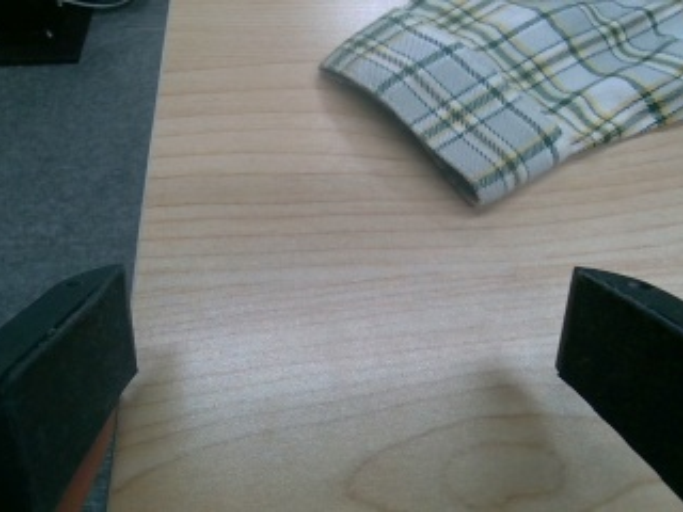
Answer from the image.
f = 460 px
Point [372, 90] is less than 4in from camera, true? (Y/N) N.
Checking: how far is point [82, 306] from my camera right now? Roughly 2.7in.
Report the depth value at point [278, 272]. Roughly 4.6in.
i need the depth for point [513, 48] Roughly 6.2in.
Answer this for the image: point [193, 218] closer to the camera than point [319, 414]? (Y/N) N.
